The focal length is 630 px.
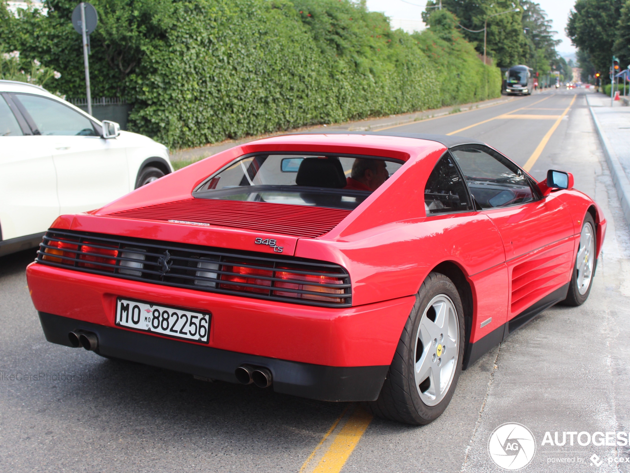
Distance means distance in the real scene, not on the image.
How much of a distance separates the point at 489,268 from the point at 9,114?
4.42 m

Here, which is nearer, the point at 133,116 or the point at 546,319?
the point at 546,319

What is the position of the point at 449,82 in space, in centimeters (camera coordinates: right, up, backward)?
(948, 1086, -4474)

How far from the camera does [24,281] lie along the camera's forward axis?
557 centimetres

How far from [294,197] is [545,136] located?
1972cm

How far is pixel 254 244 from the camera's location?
2612mm

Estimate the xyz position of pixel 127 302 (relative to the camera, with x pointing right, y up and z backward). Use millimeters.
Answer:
(-849, -299, -2861)

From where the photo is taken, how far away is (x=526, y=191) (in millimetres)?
4183

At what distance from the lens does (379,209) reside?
287 cm

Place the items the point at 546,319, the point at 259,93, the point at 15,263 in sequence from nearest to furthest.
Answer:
the point at 546,319, the point at 15,263, the point at 259,93

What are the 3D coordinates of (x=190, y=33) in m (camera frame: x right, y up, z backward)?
(-2.98, 4.88, -15.21)

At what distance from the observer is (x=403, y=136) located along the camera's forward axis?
3.72 metres

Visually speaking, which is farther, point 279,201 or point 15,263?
point 15,263

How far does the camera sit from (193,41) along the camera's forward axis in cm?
1531

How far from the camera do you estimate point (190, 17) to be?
15.1 meters

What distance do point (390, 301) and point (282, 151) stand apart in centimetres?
143

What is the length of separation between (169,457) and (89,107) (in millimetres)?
9668

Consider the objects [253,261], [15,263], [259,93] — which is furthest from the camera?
[259,93]

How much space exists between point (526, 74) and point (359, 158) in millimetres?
80038

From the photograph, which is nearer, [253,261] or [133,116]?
[253,261]

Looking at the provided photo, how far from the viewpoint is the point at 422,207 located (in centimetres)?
309

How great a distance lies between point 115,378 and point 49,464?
35.8 inches

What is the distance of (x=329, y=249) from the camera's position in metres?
2.52
